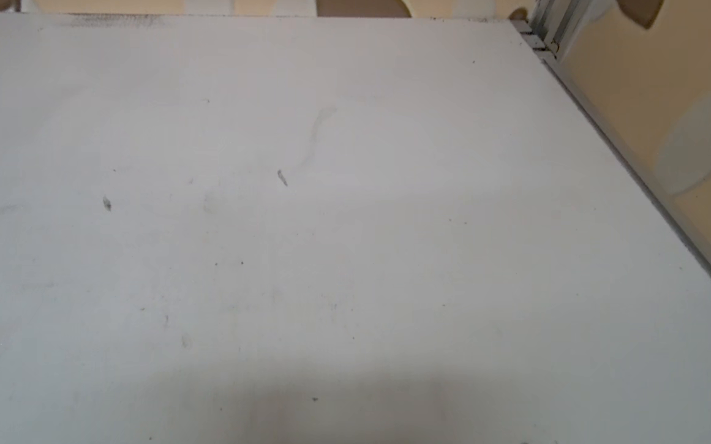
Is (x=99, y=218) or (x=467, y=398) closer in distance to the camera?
(x=467, y=398)

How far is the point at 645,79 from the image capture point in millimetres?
331

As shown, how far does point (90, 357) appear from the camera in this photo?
16.4 centimetres

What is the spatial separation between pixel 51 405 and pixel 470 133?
305mm

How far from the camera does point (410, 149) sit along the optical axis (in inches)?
11.82

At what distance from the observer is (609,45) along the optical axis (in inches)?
14.02

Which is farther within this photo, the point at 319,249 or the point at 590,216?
the point at 590,216

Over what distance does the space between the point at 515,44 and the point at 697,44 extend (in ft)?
0.52

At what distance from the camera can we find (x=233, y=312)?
19.1 centimetres

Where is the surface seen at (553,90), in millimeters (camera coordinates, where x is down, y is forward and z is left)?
(-104, 391, -167)

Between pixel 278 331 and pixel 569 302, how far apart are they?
0.508ft

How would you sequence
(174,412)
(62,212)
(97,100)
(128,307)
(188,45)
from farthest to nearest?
(188,45) > (97,100) > (62,212) > (128,307) > (174,412)

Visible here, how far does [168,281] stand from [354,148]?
0.498 ft

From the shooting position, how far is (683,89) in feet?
1.01

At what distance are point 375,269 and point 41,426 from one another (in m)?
0.16

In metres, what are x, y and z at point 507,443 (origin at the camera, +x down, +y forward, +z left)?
(0.086, 0.175, -0.062)

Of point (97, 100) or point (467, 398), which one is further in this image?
point (97, 100)

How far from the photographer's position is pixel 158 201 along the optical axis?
0.23 m

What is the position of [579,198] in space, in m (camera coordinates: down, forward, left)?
(-0.013, 0.301, -0.147)

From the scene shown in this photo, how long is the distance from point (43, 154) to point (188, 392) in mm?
184

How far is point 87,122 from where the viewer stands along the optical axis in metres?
0.27

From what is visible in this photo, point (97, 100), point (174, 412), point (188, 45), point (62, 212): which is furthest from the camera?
point (188, 45)

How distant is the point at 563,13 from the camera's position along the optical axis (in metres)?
0.39
